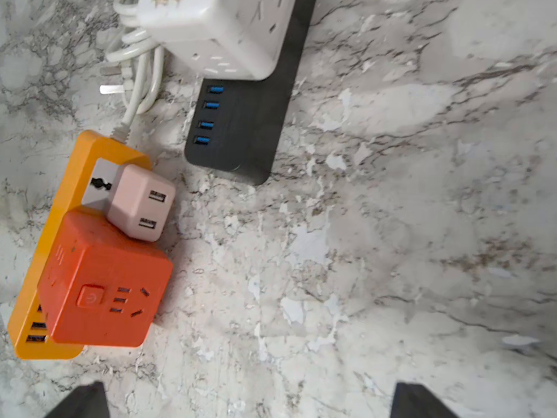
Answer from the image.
Looking at a transparency of this image from the side where it reads correctly, is the orange cube socket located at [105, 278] to the right or left?
[A] right
[B] left
Answer: B
Should an alarm that triggers when the orange cube socket is right of the gripper in the camera view stay silent?
[A] yes
[B] no
Answer: A
Turned upside down, would this picture show the pink plug on the gripper's left?
[A] yes
[B] no
Answer: B
